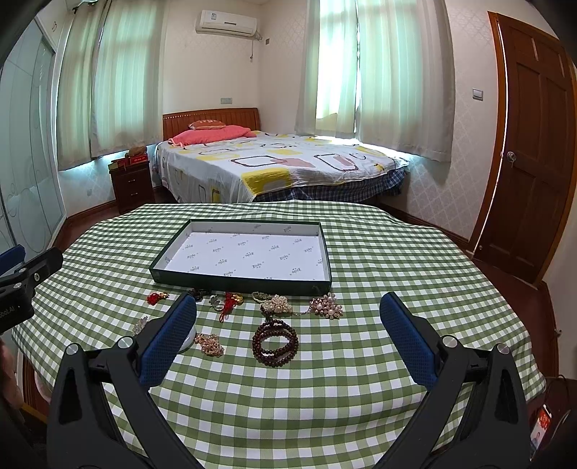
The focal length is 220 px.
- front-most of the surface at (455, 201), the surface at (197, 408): the surface at (197, 408)
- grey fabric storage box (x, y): not in view
